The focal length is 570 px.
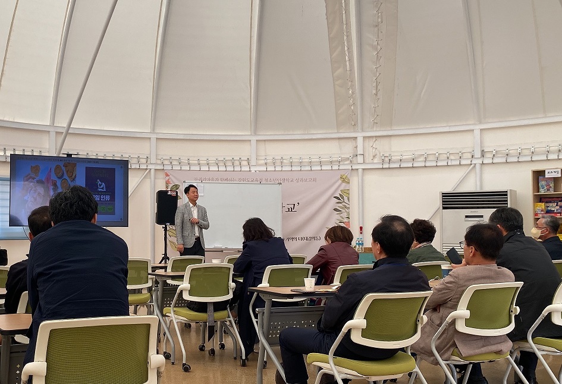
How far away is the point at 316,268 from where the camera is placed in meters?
5.58

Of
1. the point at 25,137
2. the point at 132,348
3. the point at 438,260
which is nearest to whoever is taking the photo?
the point at 132,348

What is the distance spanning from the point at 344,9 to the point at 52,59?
4.83m

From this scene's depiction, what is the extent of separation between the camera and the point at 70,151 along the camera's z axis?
9828 millimetres

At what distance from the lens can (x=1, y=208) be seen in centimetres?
875

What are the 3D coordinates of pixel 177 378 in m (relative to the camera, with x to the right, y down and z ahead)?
(-0.86, 1.55, 4.77)

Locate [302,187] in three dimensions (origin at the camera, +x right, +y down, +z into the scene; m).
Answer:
(0.39, -0.08, 10.56)

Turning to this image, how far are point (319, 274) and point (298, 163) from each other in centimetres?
528

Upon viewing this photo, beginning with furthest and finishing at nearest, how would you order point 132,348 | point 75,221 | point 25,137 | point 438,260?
point 25,137, point 438,260, point 75,221, point 132,348

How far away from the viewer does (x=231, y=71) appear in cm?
1026

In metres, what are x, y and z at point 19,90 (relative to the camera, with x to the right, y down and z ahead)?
(-4.22, -1.64, 9.27)

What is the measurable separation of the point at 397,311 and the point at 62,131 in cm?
811

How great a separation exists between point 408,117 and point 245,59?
308cm

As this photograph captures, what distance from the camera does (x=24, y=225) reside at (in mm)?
8516

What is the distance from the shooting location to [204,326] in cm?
616

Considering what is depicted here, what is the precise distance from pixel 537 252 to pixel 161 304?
3.59 m

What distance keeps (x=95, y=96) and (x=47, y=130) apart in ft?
3.23

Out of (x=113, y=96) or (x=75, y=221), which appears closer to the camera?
(x=75, y=221)

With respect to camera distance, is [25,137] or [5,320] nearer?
[5,320]

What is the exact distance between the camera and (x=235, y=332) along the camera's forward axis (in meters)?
5.48

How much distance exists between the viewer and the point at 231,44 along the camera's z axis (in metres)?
10.0

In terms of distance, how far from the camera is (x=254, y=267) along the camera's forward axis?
219 inches

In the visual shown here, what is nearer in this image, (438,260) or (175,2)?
(438,260)
